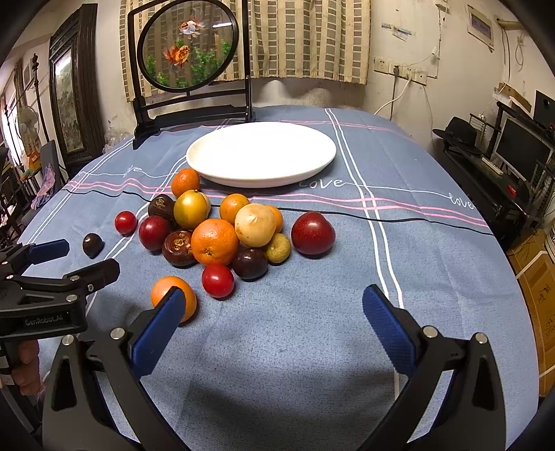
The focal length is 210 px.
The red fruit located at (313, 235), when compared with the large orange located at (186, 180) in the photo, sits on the right.
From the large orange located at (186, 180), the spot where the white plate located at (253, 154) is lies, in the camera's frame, 8.1 cm right, 6.9 cm up and 10.4 cm forward.
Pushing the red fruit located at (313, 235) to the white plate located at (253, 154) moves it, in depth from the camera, farther
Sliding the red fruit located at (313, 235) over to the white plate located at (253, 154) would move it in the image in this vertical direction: up.
